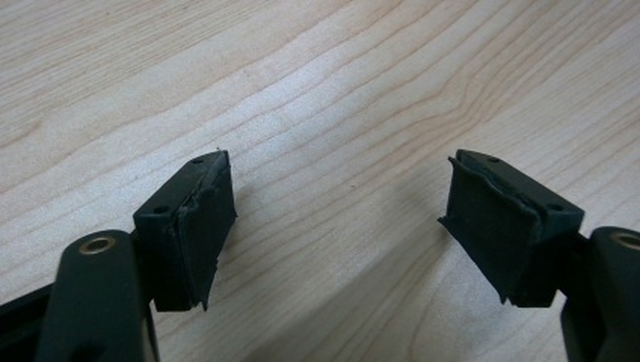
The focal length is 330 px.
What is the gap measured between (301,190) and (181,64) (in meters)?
0.066

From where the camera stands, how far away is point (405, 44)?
0.426 ft

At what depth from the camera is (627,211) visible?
0.371 ft

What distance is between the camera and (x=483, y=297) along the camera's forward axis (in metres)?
0.102

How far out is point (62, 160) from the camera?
0.351 feet

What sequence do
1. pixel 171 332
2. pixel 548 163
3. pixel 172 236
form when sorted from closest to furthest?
pixel 172 236
pixel 171 332
pixel 548 163

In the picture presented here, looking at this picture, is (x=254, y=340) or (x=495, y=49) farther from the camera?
(x=495, y=49)

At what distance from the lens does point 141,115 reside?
0.114 metres

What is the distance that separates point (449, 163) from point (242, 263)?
78 millimetres

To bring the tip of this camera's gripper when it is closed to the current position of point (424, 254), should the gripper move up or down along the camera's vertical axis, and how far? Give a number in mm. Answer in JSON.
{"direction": "down", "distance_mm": 28}

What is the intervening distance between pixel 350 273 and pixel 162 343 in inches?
2.30

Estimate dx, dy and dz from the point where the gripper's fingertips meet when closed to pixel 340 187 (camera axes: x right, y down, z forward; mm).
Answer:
(2, 7, 3)

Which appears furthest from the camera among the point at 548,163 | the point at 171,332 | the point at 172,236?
the point at 548,163

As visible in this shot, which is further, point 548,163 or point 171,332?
point 548,163

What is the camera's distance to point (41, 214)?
0.333 feet

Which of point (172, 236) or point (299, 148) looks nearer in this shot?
point (172, 236)

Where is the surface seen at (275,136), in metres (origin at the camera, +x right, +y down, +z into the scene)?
(-0.016, -0.016, 0.114)

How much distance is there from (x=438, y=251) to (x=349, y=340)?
39 mm

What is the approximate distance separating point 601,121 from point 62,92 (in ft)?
0.652

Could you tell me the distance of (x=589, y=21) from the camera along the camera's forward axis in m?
0.139

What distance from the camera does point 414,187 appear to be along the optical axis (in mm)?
112

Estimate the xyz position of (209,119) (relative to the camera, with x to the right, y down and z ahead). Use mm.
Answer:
(-39, -22, 115)

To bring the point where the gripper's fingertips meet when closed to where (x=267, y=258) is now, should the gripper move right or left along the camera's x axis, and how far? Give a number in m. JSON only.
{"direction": "left", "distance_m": 0.021}

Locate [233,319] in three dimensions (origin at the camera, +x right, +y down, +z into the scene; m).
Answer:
(-0.026, 0.041, 0.097)

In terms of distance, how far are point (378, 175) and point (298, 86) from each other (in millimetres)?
44

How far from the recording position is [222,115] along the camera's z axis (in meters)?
0.116

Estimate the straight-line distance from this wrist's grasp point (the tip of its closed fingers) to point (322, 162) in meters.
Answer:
0.006
